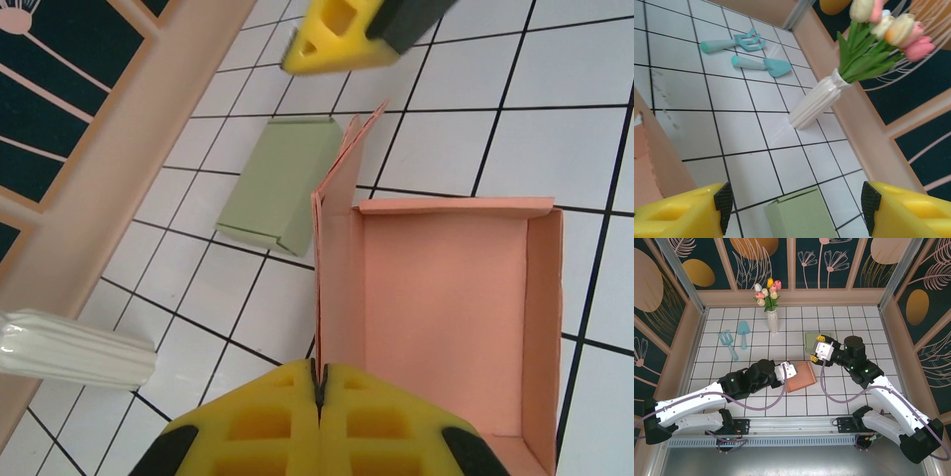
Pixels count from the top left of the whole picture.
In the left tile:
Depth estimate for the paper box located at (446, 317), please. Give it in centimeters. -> From the viewpoint of this photo, the paper box located at (446, 317) is 23.0 centimeters away.
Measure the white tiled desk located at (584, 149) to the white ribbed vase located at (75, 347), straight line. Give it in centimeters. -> Measured in 3D, the distance from the white tiled desk located at (584, 149) to the white ribbed vase located at (75, 347) is 49.2 centimeters.
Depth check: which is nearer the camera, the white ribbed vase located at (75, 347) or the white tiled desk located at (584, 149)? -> Between the white ribbed vase located at (75, 347) and the white tiled desk located at (584, 149), the one that comes first in depth is the white tiled desk.
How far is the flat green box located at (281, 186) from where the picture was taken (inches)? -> The distance between the lens and the flat green box located at (281, 186) is 16.6 inches.
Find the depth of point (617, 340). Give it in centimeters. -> The estimated depth of point (617, 340) from the camera is 25.4 centimeters.
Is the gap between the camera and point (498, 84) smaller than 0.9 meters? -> yes
